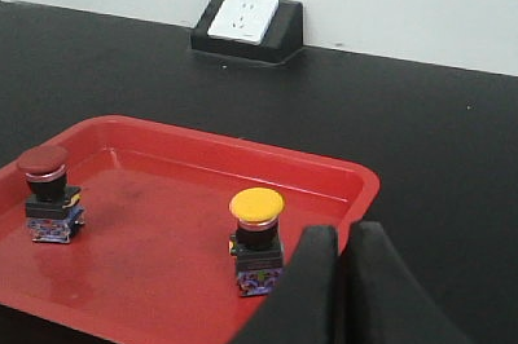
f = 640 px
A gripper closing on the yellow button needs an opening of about 3.9cm.
